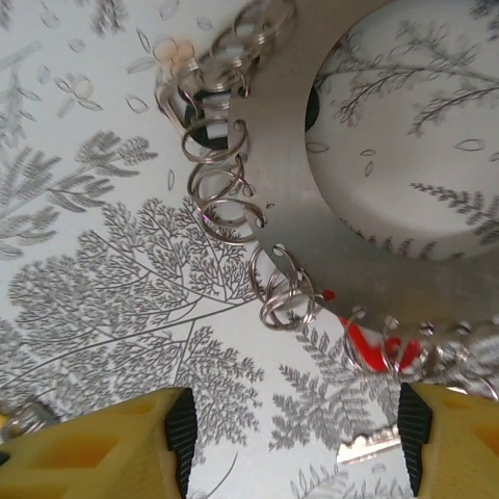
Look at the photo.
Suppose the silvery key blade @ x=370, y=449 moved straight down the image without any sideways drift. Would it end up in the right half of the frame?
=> yes
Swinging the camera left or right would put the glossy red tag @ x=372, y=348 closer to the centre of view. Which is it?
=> right
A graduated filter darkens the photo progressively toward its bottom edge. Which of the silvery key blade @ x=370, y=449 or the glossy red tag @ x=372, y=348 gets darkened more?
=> the silvery key blade
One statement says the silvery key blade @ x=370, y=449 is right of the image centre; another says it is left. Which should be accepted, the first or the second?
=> the first
